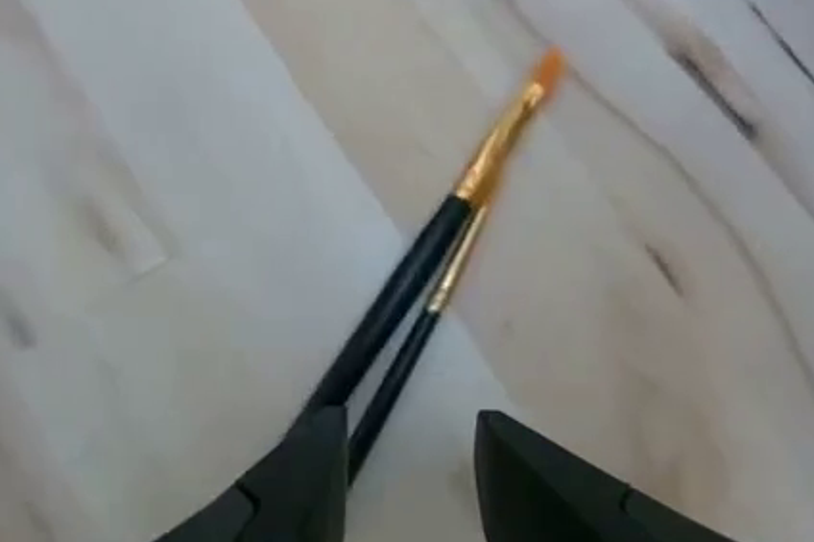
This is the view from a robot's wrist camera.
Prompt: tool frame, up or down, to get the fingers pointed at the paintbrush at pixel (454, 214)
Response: up

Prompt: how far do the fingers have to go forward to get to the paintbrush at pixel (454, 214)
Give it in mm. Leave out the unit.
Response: 41

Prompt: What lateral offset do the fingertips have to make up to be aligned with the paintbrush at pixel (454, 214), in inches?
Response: right 0.5

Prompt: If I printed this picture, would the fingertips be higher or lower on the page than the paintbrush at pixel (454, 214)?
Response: lower

